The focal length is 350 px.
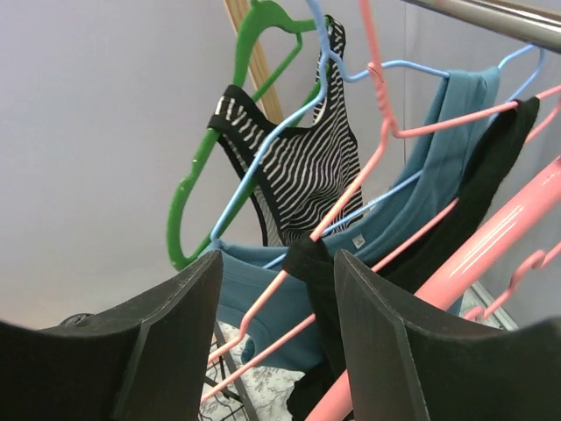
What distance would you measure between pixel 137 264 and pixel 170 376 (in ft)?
2.31

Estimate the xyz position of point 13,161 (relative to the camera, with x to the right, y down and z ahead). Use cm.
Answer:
(-39.2, -7.7, 49.9)

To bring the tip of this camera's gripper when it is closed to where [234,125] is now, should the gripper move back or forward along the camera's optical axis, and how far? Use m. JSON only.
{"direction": "forward", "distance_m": 0.136}

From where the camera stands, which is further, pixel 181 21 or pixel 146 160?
pixel 146 160

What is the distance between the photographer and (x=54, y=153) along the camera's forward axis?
50.9 centimetres

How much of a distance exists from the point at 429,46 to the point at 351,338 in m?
0.53

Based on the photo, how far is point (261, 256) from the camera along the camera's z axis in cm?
29.4

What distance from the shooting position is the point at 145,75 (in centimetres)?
48.0

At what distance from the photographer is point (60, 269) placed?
2.186 ft

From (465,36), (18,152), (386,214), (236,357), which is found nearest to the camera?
(386,214)

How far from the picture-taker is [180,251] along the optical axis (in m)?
0.26

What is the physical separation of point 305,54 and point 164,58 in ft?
0.65

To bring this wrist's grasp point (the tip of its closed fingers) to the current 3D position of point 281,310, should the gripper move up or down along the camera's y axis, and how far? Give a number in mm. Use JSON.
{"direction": "down", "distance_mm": 78}

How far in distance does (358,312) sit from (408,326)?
34 mm

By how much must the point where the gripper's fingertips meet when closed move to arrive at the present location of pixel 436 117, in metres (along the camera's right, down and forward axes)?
(0.124, -0.095, 0.119)

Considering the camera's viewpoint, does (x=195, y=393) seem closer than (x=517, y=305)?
Yes

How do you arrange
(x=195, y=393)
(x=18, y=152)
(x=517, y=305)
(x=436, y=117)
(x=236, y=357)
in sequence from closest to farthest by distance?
(x=195, y=393) < (x=436, y=117) < (x=18, y=152) < (x=517, y=305) < (x=236, y=357)

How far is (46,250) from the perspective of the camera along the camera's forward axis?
0.62 m

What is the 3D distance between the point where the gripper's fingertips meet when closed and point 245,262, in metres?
0.14

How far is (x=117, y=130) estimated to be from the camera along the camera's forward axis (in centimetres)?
51.8

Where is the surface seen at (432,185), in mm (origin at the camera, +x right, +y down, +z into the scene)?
(140, -27, 317)

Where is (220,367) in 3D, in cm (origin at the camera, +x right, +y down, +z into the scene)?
(-11.0, 27.8, 62.2)

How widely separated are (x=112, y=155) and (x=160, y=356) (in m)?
0.54

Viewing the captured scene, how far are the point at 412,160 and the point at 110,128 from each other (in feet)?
1.42

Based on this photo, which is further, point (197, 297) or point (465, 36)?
point (465, 36)

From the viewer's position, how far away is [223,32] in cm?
47.2

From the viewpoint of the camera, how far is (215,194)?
0.67m
